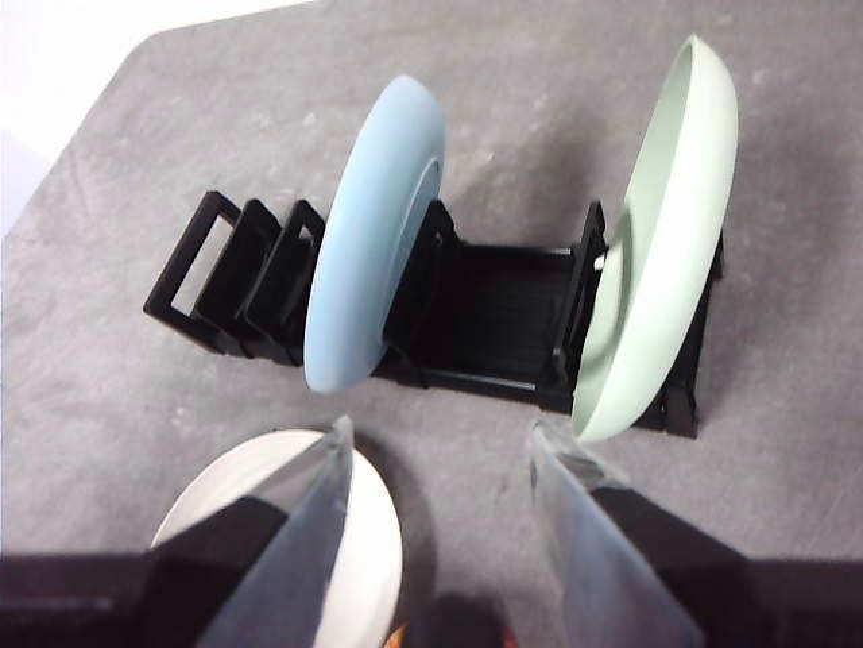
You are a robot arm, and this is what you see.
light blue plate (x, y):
<371, 230>
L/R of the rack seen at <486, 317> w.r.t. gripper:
right
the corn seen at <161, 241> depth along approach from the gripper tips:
not visible
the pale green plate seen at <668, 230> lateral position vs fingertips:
right: 78 mm
